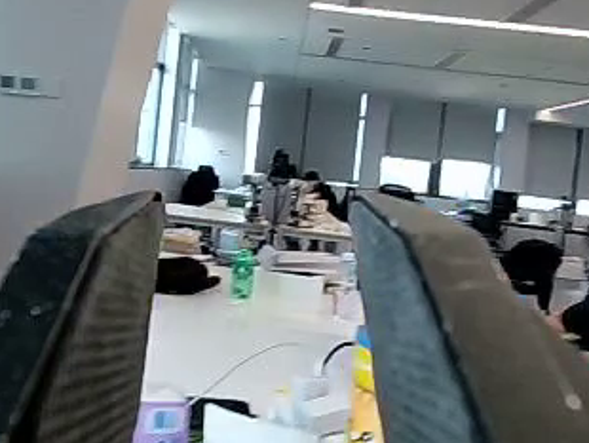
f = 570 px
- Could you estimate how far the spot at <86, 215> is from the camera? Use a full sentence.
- Seen from the camera, the spot at <86, 215> lies at a depth of 7.8 cm.
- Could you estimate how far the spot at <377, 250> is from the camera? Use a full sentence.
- Seen from the camera, the spot at <377, 250> lies at a depth of 8.1 cm.
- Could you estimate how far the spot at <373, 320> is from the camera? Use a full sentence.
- Seen from the camera, the spot at <373, 320> lies at a depth of 8.5 cm.
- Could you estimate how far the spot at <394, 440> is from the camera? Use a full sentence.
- Seen from the camera, the spot at <394, 440> lies at a depth of 7.8 cm.
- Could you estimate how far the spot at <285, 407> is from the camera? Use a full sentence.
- Seen from the camera, the spot at <285, 407> lies at a depth of 82.1 cm.
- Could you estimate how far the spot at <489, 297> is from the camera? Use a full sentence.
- Seen from the camera, the spot at <489, 297> lies at a depth of 6.6 cm.
